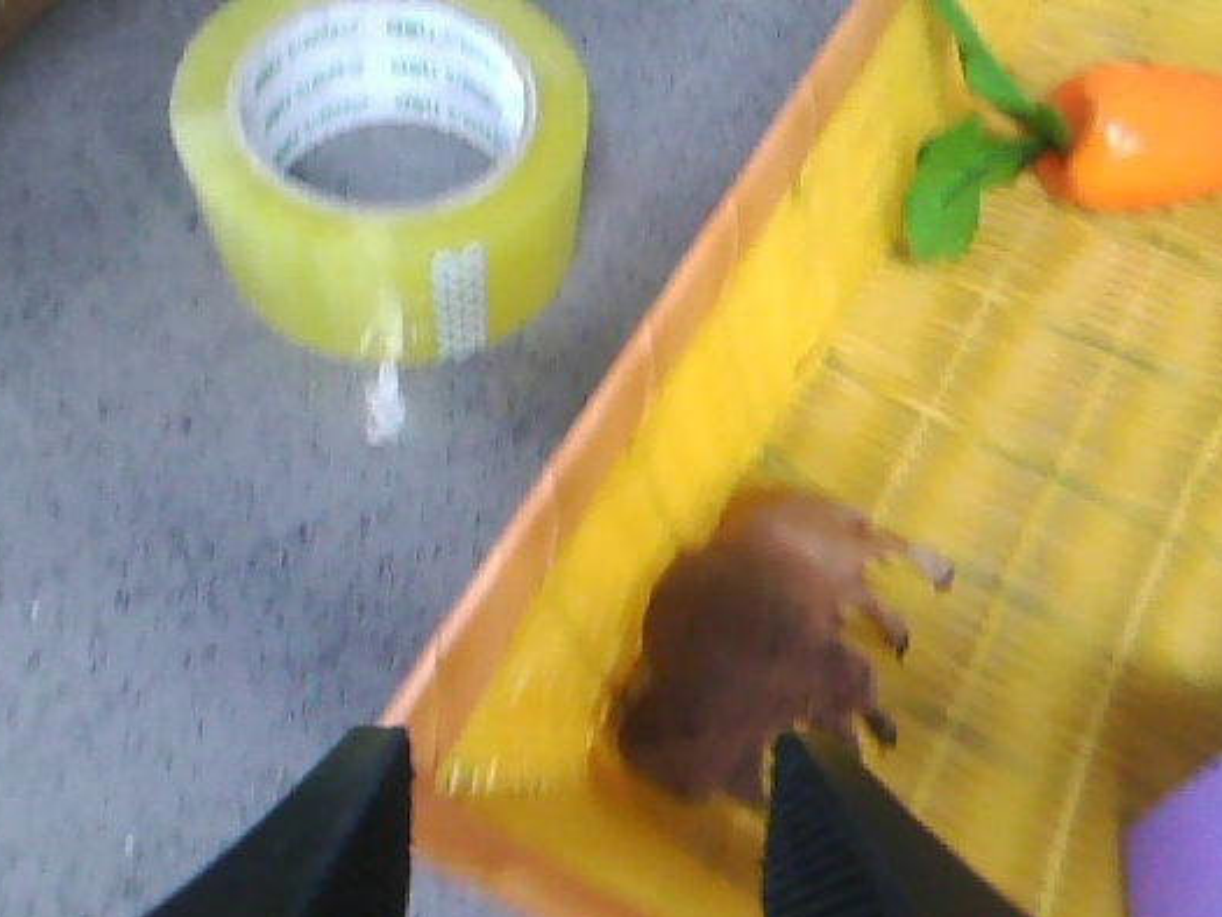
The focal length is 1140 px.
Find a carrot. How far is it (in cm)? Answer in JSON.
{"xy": [1162, 133], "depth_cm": 32.5}
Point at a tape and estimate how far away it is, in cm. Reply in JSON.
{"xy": [438, 278], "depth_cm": 30.3}
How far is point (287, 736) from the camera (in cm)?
28.0
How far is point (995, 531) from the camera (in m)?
0.306
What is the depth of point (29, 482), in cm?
30.6
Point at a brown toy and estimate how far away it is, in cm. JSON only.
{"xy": [748, 662], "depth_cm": 24.9}
